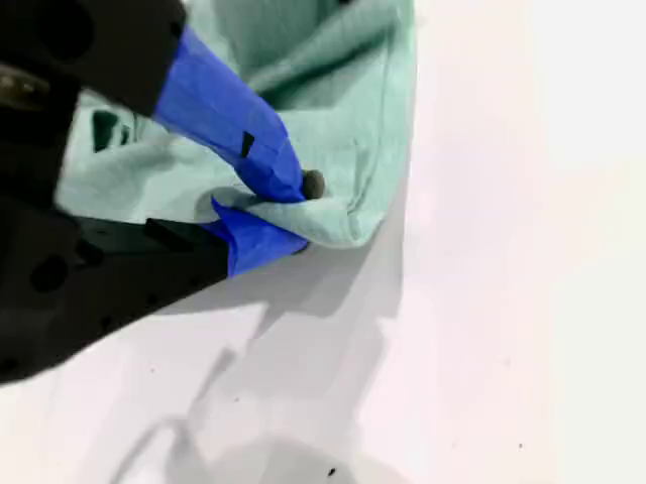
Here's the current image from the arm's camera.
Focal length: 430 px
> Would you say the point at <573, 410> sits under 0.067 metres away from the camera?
No.
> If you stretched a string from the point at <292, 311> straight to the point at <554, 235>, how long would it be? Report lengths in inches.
It comes to 4.1 inches.
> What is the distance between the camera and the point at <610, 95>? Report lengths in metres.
It's roughly 0.150 metres from the lens.
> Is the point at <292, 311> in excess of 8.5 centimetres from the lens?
Yes.
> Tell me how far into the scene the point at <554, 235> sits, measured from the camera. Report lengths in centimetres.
14.5 centimetres.
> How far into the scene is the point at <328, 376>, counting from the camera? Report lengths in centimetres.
About 16.3 centimetres.
